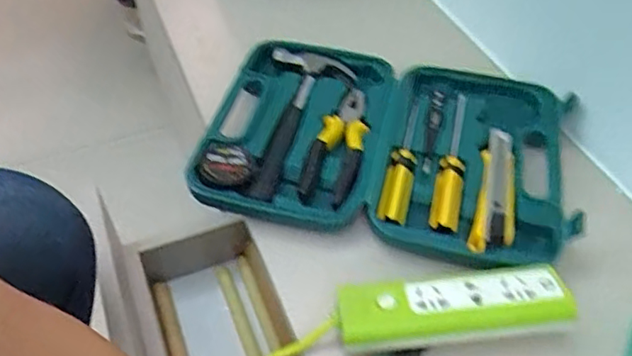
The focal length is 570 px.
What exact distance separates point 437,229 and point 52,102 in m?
1.413

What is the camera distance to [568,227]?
0.494 meters

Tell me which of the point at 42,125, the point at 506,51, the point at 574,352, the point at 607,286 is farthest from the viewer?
the point at 42,125

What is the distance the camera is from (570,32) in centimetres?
63.1

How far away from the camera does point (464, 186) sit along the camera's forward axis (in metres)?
0.547

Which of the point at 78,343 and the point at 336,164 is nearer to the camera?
the point at 78,343

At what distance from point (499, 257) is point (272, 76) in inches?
12.44

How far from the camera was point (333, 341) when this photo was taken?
0.439 meters

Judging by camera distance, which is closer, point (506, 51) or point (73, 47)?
point (506, 51)

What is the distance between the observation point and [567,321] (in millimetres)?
429

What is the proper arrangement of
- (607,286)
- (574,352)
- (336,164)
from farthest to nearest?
(336,164) > (607,286) > (574,352)

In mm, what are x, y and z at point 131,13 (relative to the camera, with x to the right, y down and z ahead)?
(-462, -411, 1424)

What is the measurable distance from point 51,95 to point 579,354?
5.130 ft

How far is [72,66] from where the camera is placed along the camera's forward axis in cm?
160.3

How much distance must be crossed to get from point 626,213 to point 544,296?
173mm

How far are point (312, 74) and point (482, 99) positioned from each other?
0.197 m

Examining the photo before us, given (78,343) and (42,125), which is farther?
(42,125)

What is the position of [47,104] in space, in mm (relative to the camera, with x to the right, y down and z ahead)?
(-762, -208, 1611)

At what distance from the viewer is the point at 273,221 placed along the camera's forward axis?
521mm

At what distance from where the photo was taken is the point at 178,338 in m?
0.704

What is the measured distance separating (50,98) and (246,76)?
3.852 feet

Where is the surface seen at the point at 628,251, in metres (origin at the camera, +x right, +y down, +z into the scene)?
(0.298, 0.070, 0.542)

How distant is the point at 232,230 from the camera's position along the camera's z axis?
29.69 inches
